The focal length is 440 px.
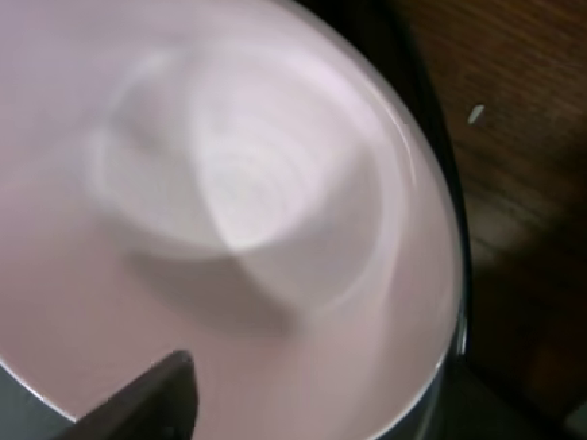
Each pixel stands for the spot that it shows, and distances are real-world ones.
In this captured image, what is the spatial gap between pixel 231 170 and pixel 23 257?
0.057 metres

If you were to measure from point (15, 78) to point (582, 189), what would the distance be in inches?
5.76

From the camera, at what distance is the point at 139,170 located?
0.414ft

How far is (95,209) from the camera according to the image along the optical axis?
0.126 meters

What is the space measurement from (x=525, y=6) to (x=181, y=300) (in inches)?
4.81

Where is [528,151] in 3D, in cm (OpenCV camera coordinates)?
(6.5, -1.9, 11.7)

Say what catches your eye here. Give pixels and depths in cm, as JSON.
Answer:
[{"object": "bowl", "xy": [190, 188], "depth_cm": 12.8}]

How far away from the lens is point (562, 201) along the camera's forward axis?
120mm

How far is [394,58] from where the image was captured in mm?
114

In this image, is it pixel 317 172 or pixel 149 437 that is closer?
pixel 149 437

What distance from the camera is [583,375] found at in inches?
5.54

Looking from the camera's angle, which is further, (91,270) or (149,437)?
(91,270)

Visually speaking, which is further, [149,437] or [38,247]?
[38,247]

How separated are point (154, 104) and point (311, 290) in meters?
0.067

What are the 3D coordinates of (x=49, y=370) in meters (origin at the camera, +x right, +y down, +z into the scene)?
(-0.060, 0.037, 0.112)

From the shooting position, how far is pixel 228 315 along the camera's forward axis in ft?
0.438

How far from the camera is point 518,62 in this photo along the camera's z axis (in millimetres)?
109

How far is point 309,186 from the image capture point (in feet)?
0.390
